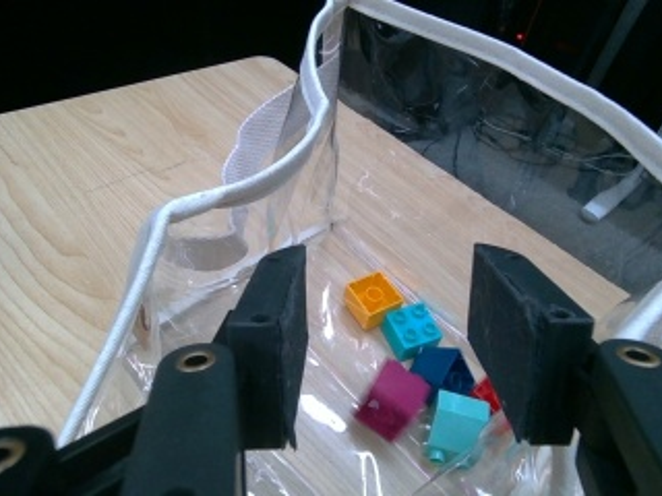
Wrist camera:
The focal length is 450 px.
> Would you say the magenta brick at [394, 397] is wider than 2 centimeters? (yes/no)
Yes.
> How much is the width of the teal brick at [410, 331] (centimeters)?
Around 3.7 centimeters.
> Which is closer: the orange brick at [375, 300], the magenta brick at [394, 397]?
The magenta brick.
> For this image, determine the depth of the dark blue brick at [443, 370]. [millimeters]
Around 286 millimeters.
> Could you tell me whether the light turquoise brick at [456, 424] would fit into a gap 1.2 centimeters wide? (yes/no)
No.
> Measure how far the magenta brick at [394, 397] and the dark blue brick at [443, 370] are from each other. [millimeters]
Around 39 millimeters.
